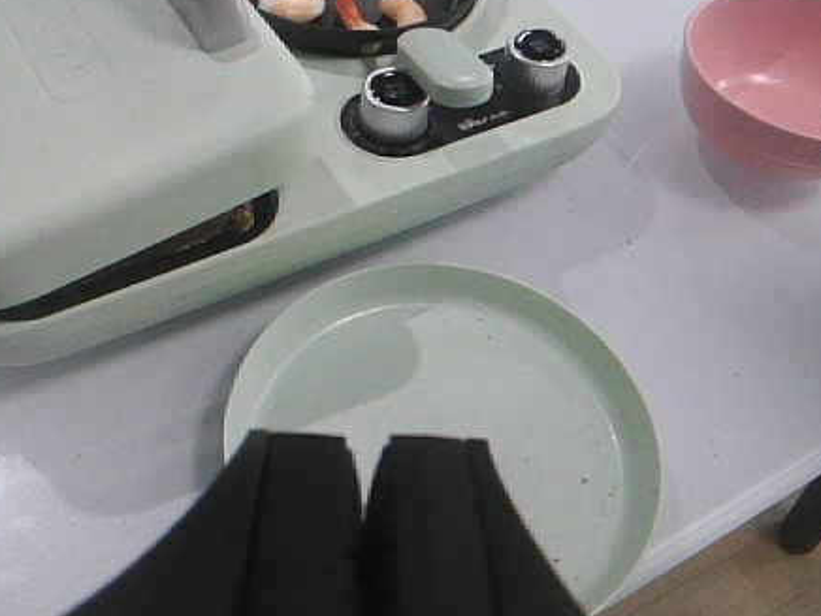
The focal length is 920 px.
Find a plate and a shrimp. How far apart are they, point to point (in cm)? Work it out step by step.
Plate: pixel (445, 351), depth ≈ 43.9 cm
Shrimp: pixel (302, 2), depth ≈ 50.4 cm
Offset across the image ≈ 19.9 cm
Depth offset = 50.4 − 43.9 = 6.5 cm
Straight-line distance = √(offset across the image² + depth offset²) = √(19.9² + 6.5²) = 20.9 cm
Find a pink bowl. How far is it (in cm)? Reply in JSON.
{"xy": [801, 87], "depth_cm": 56.1}
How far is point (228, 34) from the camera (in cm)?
37.9
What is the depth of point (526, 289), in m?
0.444
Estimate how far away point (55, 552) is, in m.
0.372
